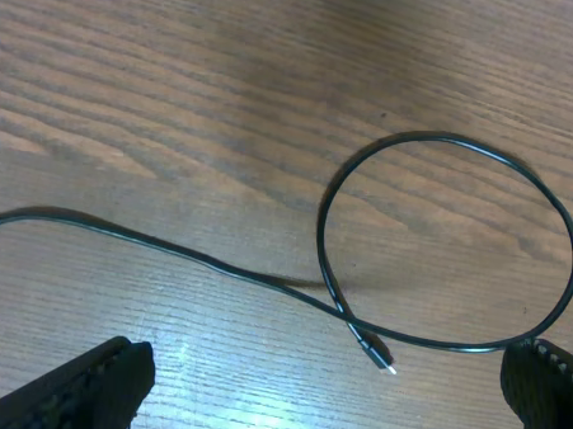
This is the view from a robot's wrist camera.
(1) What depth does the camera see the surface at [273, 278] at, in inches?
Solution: 10.3 in.
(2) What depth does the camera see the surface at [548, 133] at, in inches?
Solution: 10.6 in.
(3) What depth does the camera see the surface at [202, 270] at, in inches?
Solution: 10.2 in.
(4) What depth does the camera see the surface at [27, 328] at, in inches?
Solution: 10.0 in.
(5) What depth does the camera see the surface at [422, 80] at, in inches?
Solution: 10.5 in.
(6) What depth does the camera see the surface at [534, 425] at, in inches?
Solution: 3.4 in.
